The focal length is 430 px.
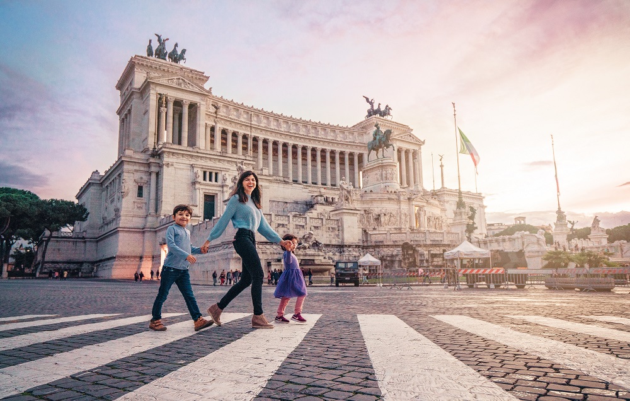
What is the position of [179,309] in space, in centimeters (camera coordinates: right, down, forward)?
(-316, 256, 1007)

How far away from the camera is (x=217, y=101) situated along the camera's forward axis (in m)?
69.4

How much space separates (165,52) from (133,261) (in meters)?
35.4

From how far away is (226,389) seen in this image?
3.08 meters

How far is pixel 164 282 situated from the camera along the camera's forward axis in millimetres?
6465

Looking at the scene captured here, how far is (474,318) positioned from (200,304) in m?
7.49

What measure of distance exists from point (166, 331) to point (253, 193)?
2.48m

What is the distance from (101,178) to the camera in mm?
58500

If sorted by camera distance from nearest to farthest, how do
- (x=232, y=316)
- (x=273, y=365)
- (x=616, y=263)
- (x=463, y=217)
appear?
1. (x=273, y=365)
2. (x=232, y=316)
3. (x=616, y=263)
4. (x=463, y=217)

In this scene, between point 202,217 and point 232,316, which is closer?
point 232,316

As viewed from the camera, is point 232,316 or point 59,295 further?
point 59,295

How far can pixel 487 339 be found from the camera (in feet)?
17.5

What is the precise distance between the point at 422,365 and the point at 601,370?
147 centimetres

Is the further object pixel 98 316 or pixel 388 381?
pixel 98 316

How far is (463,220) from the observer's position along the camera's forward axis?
4291 cm

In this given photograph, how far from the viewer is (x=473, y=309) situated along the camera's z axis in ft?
31.7

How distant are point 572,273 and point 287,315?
18.2 m

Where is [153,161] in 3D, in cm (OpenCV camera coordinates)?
(-1837, -440, 4891)

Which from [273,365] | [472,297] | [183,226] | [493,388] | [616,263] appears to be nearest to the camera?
[493,388]

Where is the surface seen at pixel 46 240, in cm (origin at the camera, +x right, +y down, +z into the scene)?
(-3261, 485, 5222)

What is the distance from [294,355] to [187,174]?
46.7m

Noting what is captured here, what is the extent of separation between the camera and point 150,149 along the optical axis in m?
53.0

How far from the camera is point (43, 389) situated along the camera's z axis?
316cm
